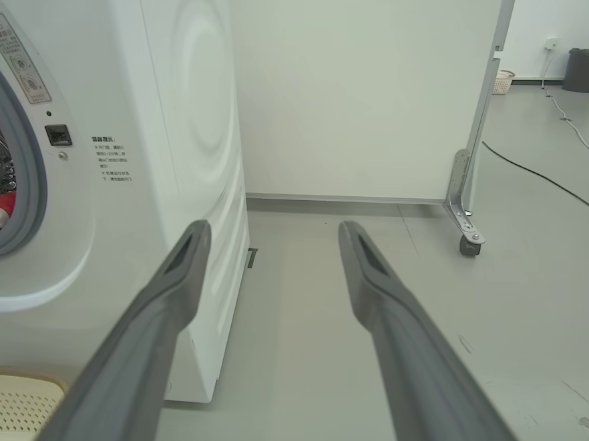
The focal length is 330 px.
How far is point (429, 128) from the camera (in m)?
0.840
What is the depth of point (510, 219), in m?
0.972
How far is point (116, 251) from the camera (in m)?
0.367
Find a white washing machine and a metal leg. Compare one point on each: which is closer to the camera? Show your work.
White washing machine: at (37, 73), depth ≈ 29.3 cm
Metal leg: at (473, 239), depth ≈ 80.7 cm
Comparison: 29.3 < 80.7
Answer: white washing machine
